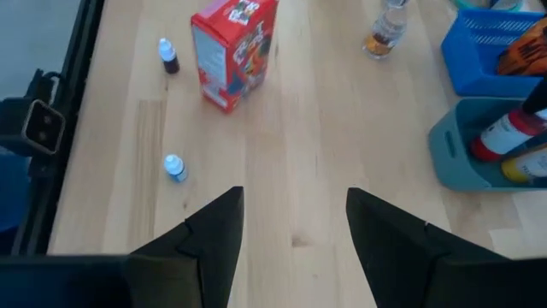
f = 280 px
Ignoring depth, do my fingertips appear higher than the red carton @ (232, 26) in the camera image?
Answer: No.
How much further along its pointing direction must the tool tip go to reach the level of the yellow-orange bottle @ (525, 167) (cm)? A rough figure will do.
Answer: 20 cm.
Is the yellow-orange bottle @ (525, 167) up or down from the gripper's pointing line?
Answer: Go down.
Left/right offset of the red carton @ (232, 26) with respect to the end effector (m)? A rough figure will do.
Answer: About 0.04 m left.
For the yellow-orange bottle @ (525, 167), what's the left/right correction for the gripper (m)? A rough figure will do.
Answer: About 0.29 m right, I think.
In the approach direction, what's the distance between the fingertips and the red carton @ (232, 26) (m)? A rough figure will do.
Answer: Roughly 0.16 m.
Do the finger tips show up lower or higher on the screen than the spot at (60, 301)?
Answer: In the image, the finger tips appear higher than the spot at (60, 301).
